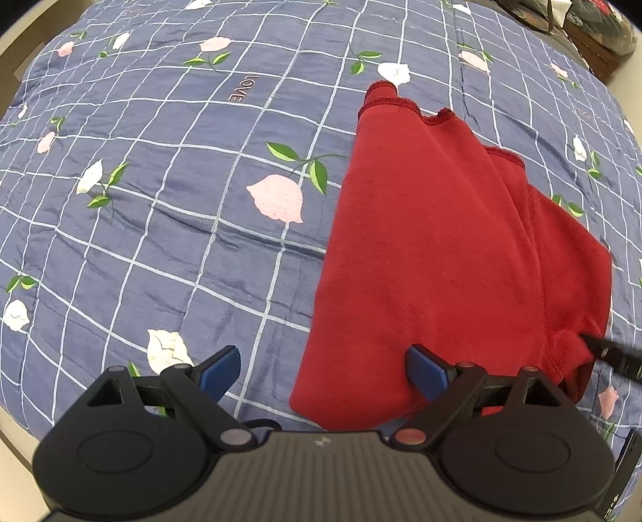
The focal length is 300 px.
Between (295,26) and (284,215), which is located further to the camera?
(295,26)

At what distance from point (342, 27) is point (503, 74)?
0.250m

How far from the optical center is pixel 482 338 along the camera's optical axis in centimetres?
17.0

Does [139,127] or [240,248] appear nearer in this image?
[240,248]

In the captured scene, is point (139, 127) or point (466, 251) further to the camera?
point (139, 127)

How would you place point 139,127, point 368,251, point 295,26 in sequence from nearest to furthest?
point 368,251, point 139,127, point 295,26

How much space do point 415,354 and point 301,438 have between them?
8.8cm

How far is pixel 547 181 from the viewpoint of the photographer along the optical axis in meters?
0.270

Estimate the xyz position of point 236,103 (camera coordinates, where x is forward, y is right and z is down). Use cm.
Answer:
(28.2, -9.8, -19.6)

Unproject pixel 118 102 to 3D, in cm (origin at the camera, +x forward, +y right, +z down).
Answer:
(28.9, -29.1, -25.0)

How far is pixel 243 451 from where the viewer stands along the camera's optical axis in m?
0.056

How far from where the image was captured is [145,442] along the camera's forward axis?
5.0 centimetres

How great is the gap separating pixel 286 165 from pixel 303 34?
0.801 feet

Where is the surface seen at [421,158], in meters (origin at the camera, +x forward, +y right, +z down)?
(0.196, 0.071, -0.087)

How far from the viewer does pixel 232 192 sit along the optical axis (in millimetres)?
253

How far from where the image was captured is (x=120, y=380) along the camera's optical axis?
7.5cm

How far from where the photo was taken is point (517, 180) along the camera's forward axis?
0.764ft

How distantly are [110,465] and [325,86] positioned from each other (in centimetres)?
36.6

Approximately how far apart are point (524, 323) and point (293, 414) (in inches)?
7.24

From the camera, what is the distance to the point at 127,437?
0.164 feet

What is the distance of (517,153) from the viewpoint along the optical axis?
0.280m

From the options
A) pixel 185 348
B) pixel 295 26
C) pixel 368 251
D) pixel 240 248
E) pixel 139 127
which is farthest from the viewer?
pixel 295 26

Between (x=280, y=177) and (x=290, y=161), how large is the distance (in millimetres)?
20
